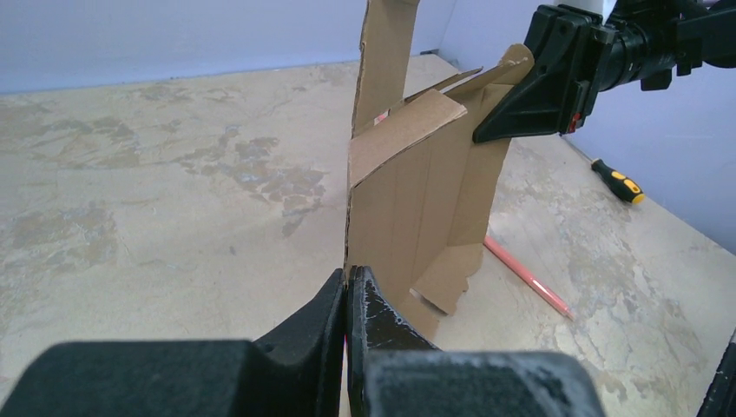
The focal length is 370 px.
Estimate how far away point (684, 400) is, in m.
0.36
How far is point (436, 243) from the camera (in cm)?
36.4
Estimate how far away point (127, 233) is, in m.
0.34
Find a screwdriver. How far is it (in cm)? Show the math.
Location: (621, 186)
Edges: (595, 159), (638, 202)
Apparent span = √((638 − 595)² + (202 − 159)²) = 61 px
Actual span ≈ 9.9 cm
Distance = focal length × actual span / apparent span = 370 × 9.9 / 61 = 60.0 cm
